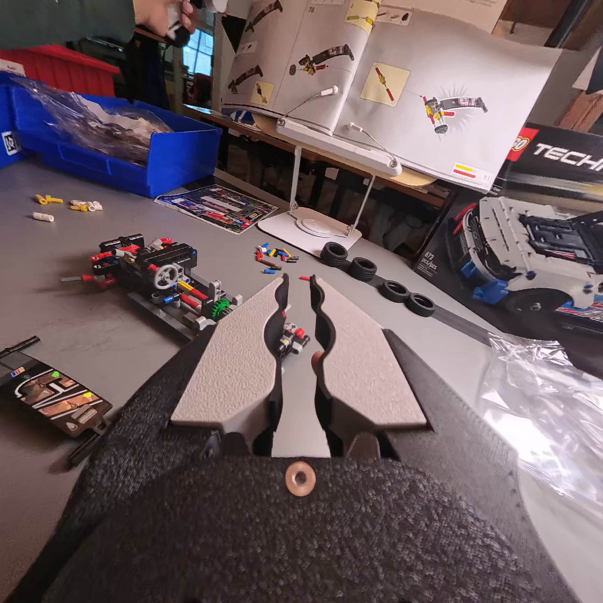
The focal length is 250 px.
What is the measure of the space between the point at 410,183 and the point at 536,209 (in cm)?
17.1

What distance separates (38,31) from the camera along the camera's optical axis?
289 mm

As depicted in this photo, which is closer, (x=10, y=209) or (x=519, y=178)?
(x=10, y=209)

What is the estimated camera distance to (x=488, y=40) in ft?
1.093

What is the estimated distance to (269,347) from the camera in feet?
0.292

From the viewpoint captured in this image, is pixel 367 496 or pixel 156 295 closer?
pixel 367 496

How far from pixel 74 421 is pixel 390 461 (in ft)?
0.617

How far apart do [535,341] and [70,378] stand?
19.92 inches

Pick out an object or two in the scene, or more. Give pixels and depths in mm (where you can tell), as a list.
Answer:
- dark printed panel (55, 398): 159 mm
- small sub-assembly (292, 337): 240 mm
- white book stand (310, 225): 520 mm
- grey table (98, 342): 207 mm
- open instruction booklet (408, 81): 357 mm
- clear plastic bag (538, 408)

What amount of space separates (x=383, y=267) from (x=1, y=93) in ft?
2.095

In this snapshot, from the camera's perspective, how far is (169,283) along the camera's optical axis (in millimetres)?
226

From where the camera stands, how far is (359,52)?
0.371 m

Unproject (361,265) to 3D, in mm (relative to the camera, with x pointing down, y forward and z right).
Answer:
(-62, 433, 103)

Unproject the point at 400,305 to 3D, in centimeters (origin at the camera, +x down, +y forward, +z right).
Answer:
(0.6, 38.9, 15.3)

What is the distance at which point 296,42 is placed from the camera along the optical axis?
0.397 m

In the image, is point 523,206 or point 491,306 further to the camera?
point 491,306

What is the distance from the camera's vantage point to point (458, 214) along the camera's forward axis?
1.405ft

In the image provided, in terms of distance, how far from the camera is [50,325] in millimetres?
208
